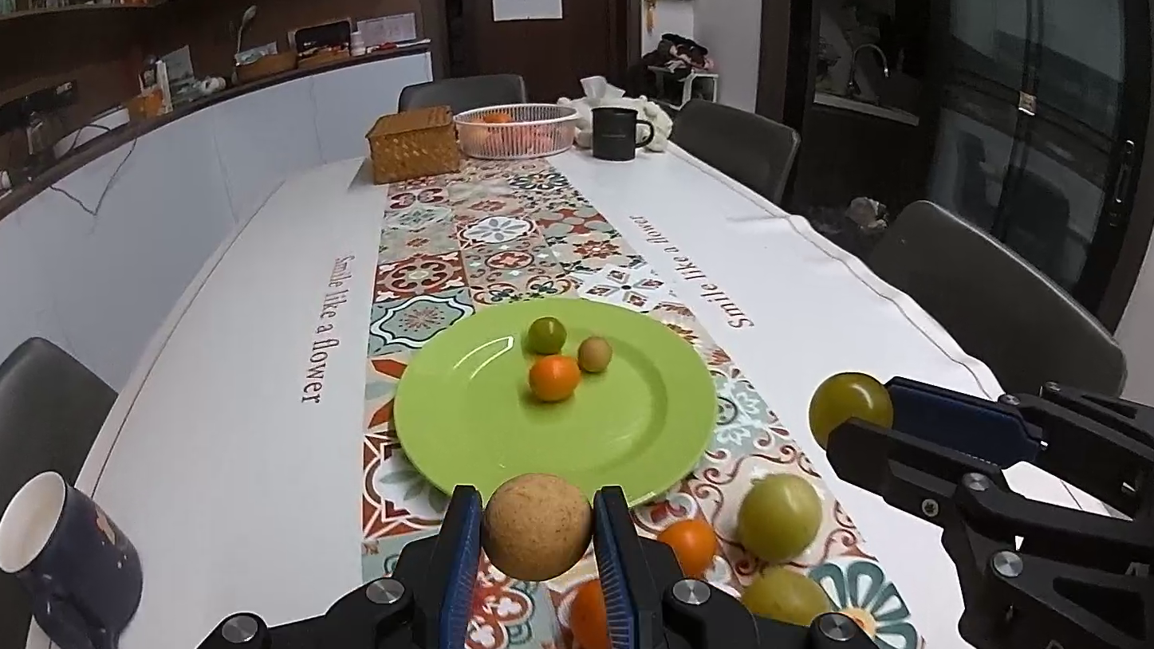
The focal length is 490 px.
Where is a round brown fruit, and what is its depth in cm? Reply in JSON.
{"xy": [535, 537], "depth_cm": 10.5}
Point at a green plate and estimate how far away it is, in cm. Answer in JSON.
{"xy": [637, 426], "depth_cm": 31.8}
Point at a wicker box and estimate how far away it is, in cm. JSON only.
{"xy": [411, 145], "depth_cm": 76.8}
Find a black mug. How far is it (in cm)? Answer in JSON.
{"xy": [615, 141], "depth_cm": 81.7}
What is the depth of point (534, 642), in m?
0.215
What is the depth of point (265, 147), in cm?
154.4
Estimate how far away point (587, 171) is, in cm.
79.1
